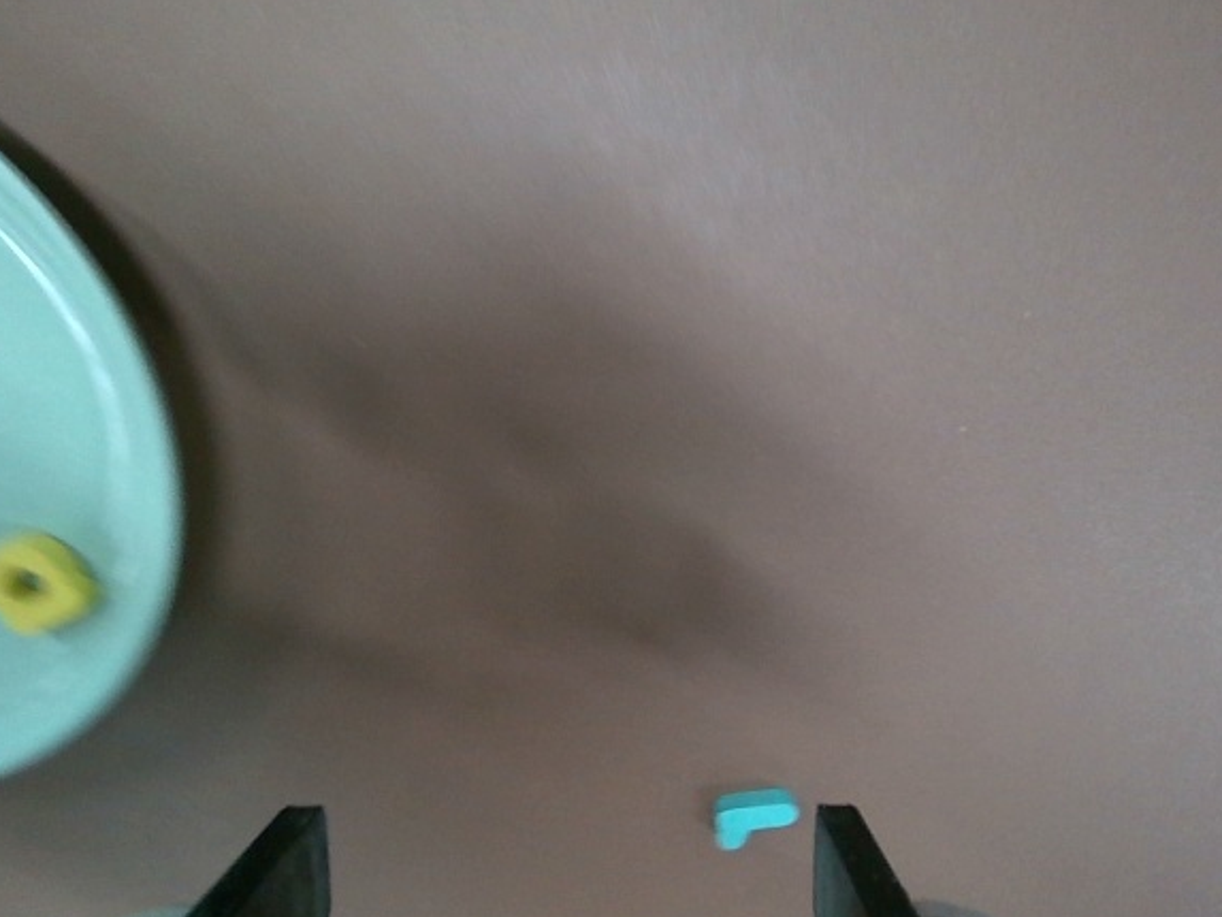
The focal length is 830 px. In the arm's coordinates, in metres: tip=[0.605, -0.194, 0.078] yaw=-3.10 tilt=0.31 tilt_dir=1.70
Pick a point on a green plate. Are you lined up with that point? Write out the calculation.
Green plate: pixel (52, 421)
Where the gripper would land: (580, 612)
Offset right in the image ≈ -0.135 m
Offset up in the image ≈ 0.063 m
Image right, in the arm's axes = (cos(yaw), sin(yaw)) = (cos(-3.10), sin(-3.10)) = (-0.999, -0.042)
Image up, in the arm's axes = (-sin(yaw), cos(yaw)) = (0.042, -0.999)
Move = offset right × image right + offset up × image up = -0.135 × (-0.999, -0.042) + 0.063 × (0.042, -0.999) = (0.138, -0.057) m
New position = tip + move = (0.605, -0.194) + (0.138, -0.057) = (0.743, -0.251) m
Distance to move = √(0.138² + (-0.057)²) = 0.149 m
Lined up (within 0.02 m)? 0.149 ≥ 0.02, so no
